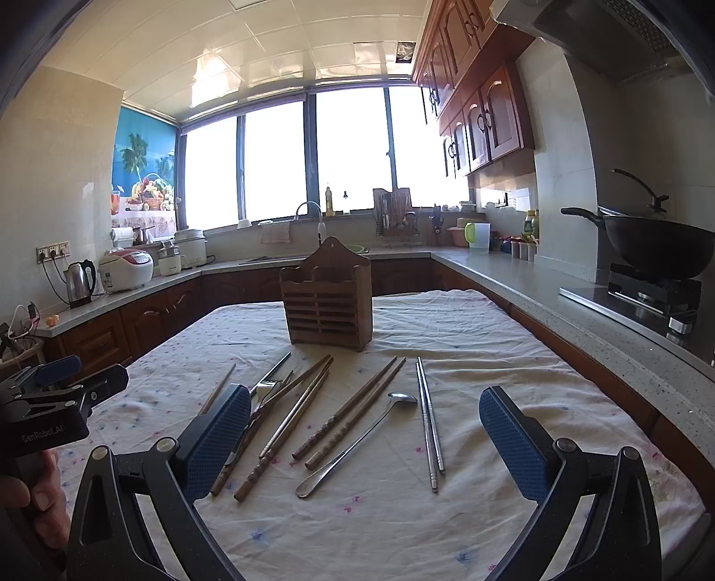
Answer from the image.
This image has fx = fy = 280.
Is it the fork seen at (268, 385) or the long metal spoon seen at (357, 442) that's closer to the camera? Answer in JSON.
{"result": "long metal spoon"}
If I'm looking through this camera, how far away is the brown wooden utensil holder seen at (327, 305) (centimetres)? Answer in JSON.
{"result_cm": 44.6}
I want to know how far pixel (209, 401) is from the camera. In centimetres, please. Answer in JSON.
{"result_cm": 30.2}
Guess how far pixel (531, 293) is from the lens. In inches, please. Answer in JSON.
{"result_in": 20.3}
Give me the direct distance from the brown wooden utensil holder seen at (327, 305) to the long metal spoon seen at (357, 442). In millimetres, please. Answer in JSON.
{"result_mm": 249}
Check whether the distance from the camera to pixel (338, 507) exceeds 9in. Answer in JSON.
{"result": false}
